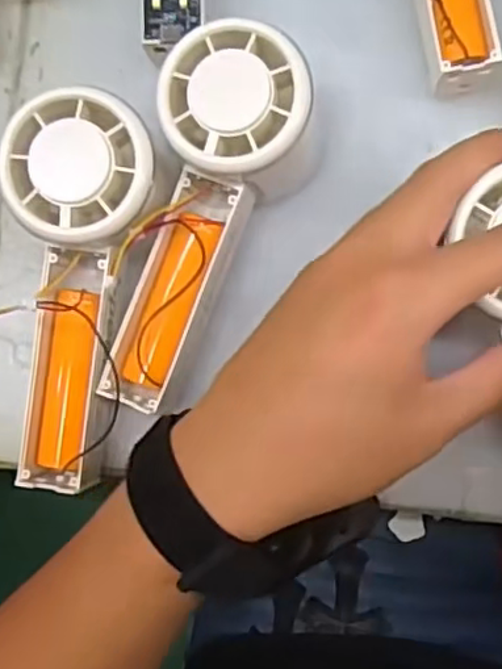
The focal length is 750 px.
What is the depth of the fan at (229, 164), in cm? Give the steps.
Endpoints: (235, 17), (157, 413)
Actual span ≈ 16.6 cm
Apparent span = √((235 - 157)² + (413 - 17)²) = 404 px
Depth = focal length × actual span / apparent span = 750 × 16.6 / 404 = 30.8 cm
